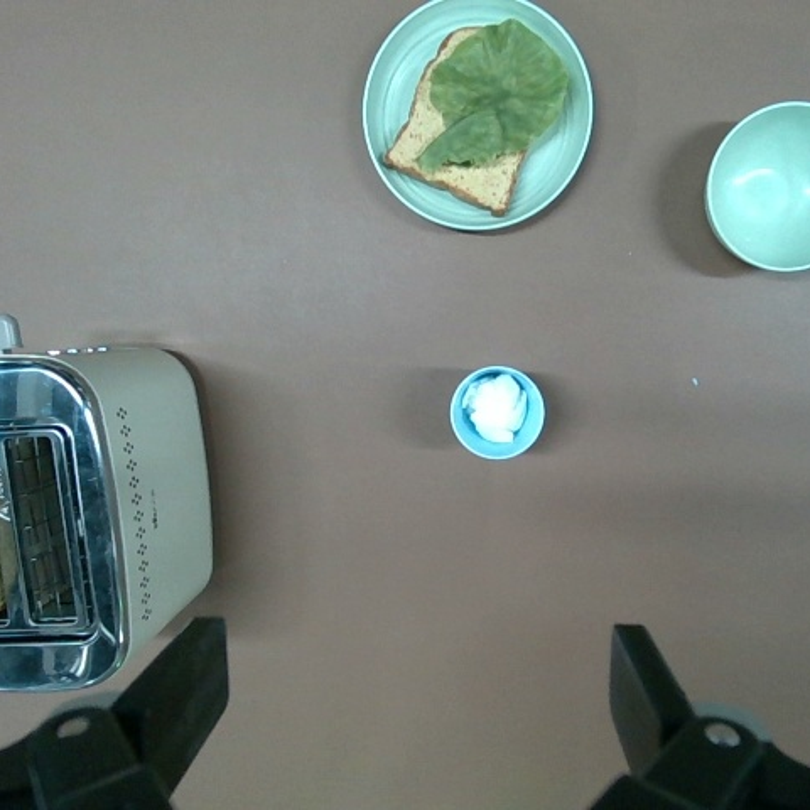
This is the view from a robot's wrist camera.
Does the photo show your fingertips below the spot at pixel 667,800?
No.

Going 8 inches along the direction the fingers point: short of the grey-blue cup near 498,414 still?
yes

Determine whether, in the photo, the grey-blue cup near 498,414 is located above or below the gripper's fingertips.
The grey-blue cup near 498,414 appears above the gripper's fingertips in the photo.

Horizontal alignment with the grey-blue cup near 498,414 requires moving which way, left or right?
Right, judging by the image.

